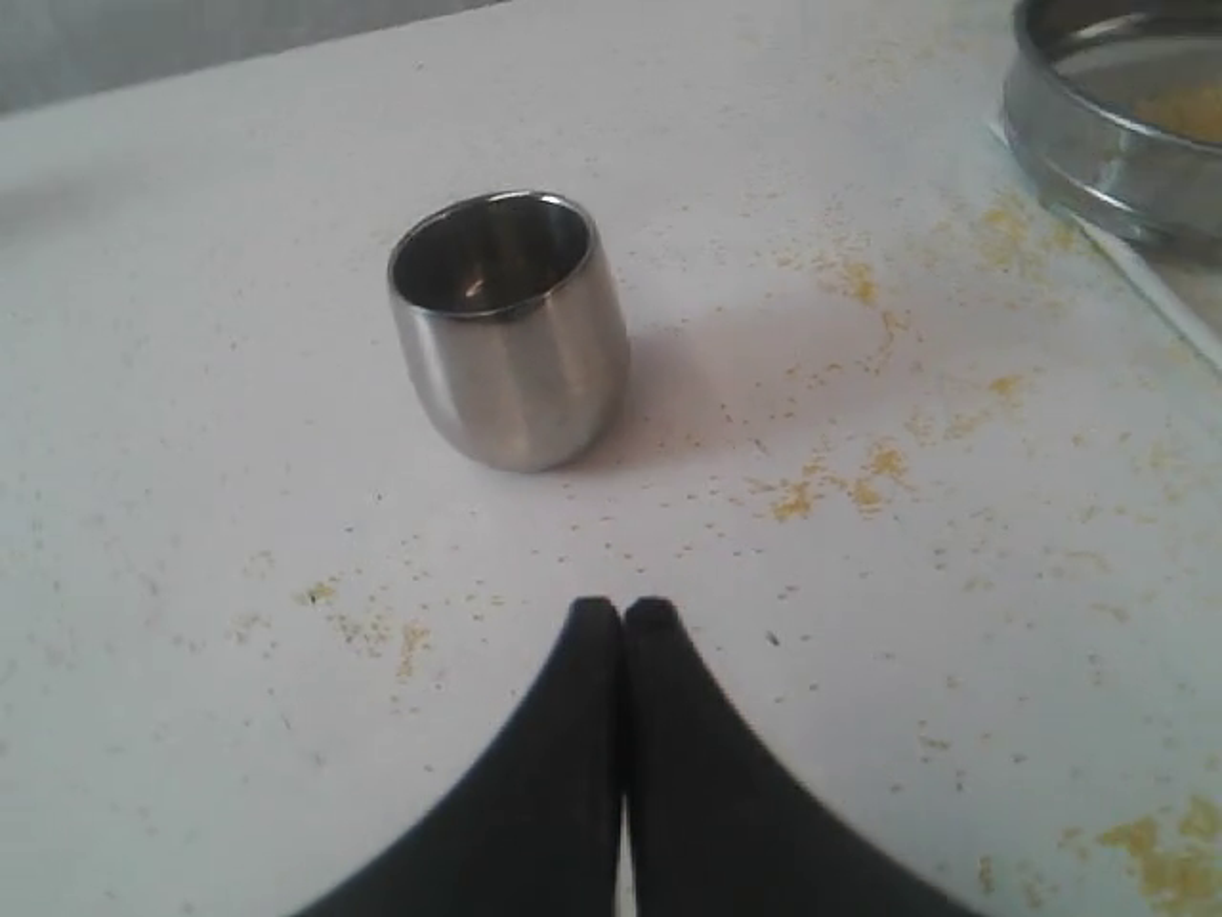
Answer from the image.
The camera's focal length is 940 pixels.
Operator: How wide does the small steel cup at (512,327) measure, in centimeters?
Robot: About 7.0 centimeters.
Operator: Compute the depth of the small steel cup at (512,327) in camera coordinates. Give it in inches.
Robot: About 10.8 inches.
